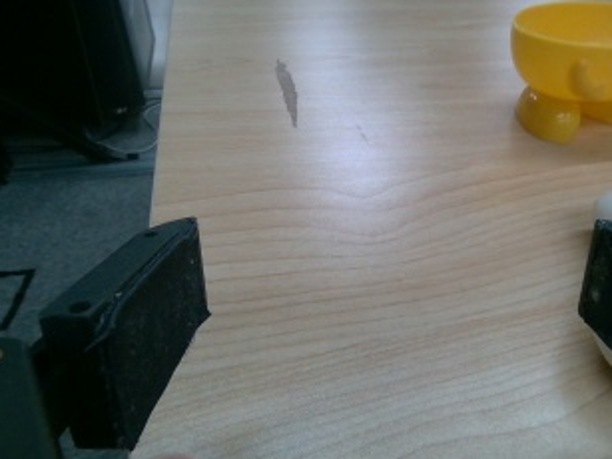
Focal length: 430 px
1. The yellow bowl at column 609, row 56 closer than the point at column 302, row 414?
no
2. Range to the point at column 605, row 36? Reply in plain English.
The depth is 24.6 cm.
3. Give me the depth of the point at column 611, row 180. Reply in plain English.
Roughly 20.8 cm from the viewpoint.
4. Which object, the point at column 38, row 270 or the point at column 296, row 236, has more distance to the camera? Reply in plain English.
That's the point at column 38, row 270.
